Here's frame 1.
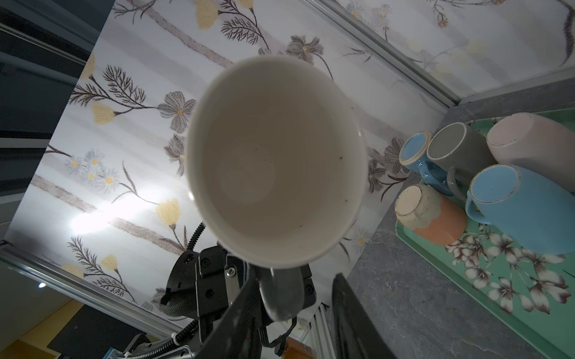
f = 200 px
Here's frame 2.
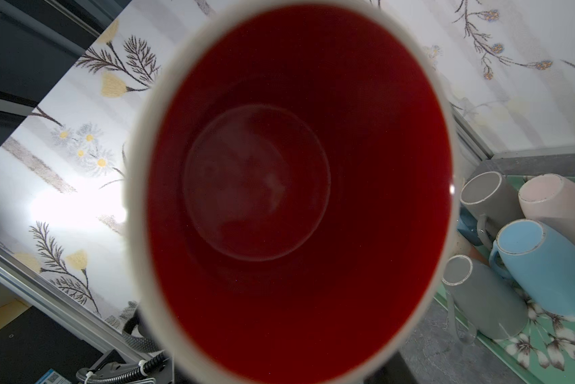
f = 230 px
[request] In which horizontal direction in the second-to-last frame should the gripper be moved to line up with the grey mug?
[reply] right
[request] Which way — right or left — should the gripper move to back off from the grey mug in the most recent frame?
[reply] left
